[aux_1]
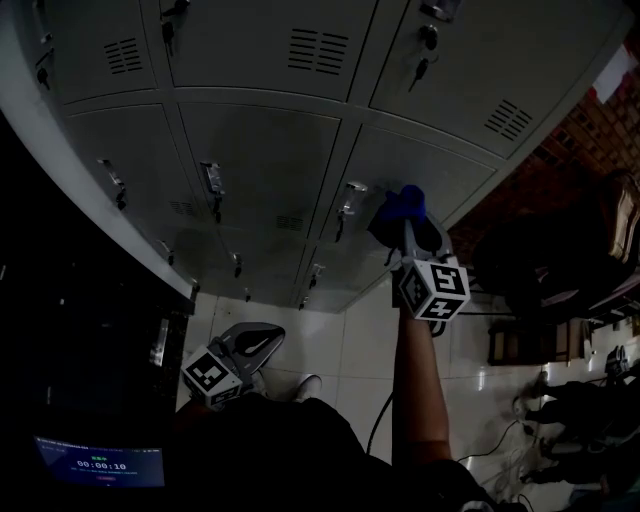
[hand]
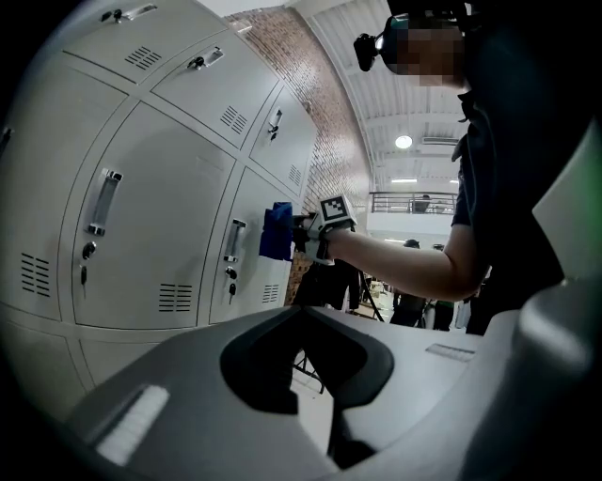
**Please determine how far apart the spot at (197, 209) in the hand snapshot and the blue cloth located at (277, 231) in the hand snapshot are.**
20.0 cm

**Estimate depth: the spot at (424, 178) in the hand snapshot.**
402.4 cm

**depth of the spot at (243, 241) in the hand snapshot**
36.1 cm

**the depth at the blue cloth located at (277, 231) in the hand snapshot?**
37.5 cm

